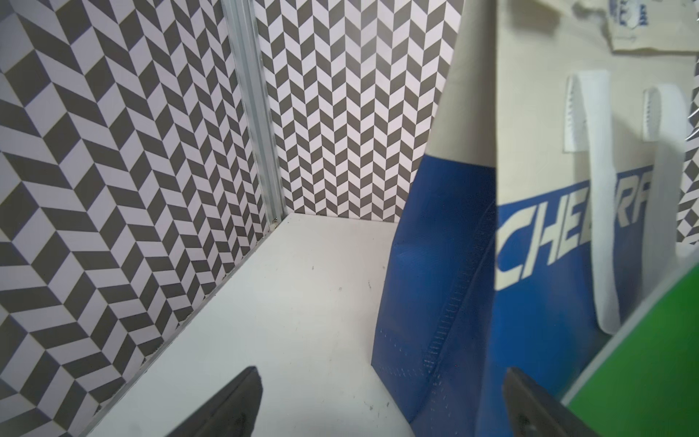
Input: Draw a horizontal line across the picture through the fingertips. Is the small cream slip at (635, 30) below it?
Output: No.
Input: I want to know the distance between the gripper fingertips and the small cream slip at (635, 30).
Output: Something like 17 cm.
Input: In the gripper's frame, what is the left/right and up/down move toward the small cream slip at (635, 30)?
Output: Move the gripper 11 cm right and 11 cm up.
